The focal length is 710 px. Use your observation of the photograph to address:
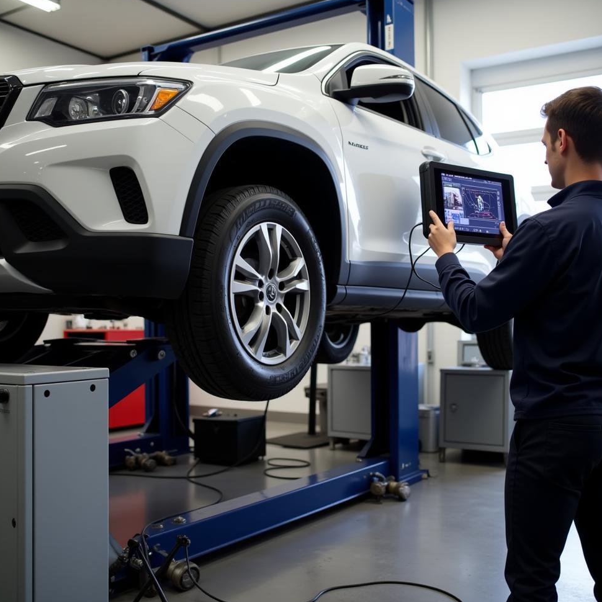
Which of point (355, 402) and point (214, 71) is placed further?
point (355, 402)

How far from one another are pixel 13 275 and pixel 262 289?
76 cm

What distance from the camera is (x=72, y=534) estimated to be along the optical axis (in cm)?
190

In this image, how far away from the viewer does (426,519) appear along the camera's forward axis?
138 inches

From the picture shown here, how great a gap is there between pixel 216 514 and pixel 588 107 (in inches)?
81.3

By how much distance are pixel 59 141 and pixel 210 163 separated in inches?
16.8

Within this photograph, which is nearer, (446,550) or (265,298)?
(265,298)

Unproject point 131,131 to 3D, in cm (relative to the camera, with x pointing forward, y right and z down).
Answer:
(196, -47, -47)

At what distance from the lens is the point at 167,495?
3945mm

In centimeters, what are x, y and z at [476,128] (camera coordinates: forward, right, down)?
(409, 101, -100)

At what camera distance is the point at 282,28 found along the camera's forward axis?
167 inches

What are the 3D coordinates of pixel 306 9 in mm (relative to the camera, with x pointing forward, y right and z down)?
(4036, 30, -1663)

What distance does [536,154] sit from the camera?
687 cm

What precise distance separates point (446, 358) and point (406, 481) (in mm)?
2539

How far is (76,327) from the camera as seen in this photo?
767 cm

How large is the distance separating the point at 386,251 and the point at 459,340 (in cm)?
344

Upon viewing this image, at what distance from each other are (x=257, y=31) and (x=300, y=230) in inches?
91.4

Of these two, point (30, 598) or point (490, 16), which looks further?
point (490, 16)

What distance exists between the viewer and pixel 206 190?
2.55 m

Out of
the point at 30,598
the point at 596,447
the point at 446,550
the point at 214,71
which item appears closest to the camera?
the point at 596,447

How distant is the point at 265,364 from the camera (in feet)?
7.66

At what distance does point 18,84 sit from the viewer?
6.83ft

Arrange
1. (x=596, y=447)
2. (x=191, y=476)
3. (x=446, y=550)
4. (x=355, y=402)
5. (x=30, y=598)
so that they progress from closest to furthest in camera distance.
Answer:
(x=596, y=447) < (x=30, y=598) < (x=446, y=550) < (x=191, y=476) < (x=355, y=402)
